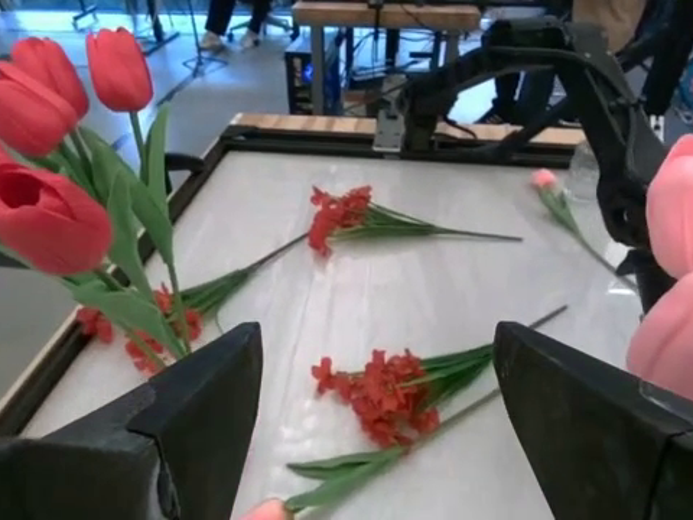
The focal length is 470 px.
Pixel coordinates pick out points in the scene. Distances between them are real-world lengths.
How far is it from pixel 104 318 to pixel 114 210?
0.315 metres

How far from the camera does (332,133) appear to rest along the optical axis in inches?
35.31

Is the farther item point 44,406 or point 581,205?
point 581,205

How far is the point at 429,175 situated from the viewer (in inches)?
31.44

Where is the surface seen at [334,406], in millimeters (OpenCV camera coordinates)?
(-12, 142, 451)

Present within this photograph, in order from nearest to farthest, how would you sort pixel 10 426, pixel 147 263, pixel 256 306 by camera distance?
pixel 10 426
pixel 256 306
pixel 147 263

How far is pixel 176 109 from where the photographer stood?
300.2cm

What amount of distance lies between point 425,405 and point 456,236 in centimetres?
29.8

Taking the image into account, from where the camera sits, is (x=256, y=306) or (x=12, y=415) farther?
(x=256, y=306)

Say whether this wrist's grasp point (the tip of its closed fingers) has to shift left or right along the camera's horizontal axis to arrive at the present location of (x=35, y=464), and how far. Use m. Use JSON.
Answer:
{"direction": "left", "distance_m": 0.033}

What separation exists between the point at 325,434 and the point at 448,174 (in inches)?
20.54

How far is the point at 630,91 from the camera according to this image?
1.416 ft

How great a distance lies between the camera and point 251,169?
81.4 centimetres

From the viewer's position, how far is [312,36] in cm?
191.1

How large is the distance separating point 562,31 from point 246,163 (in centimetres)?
53.6

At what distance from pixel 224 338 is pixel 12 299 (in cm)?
196.9

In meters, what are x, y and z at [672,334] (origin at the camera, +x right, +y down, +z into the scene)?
(0.083, 0.019, 0.119)

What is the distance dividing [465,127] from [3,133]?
79.6 cm

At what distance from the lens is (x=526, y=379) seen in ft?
0.300

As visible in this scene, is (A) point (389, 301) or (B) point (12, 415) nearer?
(B) point (12, 415)

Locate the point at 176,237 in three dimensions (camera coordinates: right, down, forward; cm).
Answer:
(-24.2, -3.2, 65.8)

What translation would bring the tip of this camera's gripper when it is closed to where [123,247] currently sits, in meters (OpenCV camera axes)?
(-0.137, -0.027, 0.158)

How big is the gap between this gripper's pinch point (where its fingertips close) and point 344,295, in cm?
46.2

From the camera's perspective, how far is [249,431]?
0.313 feet

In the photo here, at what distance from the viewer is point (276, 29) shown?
13.470 feet

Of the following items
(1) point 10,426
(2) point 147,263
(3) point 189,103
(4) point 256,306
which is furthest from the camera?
(3) point 189,103

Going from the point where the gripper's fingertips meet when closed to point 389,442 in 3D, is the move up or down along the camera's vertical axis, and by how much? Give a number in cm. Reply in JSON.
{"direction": "down", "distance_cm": 14.2}
